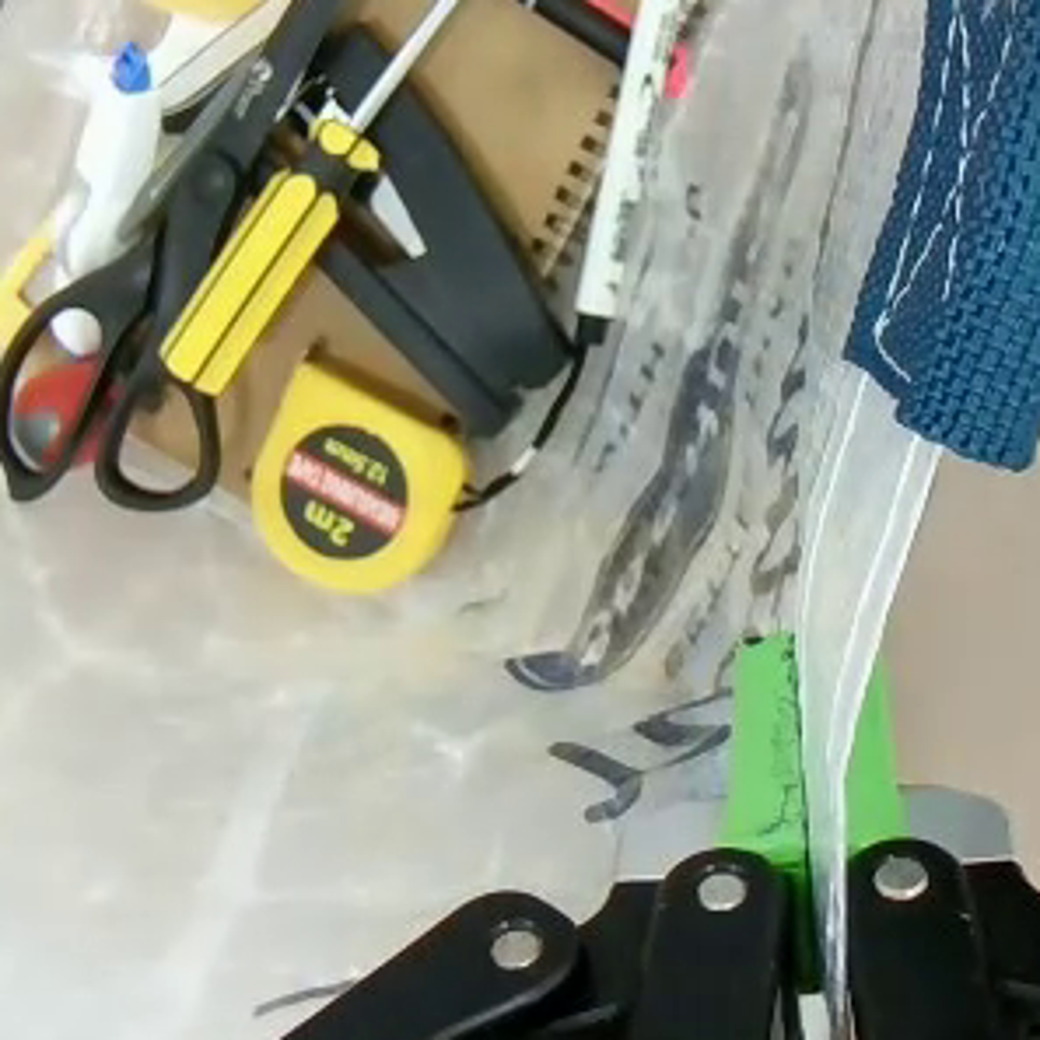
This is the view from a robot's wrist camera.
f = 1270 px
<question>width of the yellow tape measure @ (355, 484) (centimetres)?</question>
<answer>About 5 centimetres</answer>
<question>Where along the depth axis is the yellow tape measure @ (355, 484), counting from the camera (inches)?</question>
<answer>About 11 inches</answer>
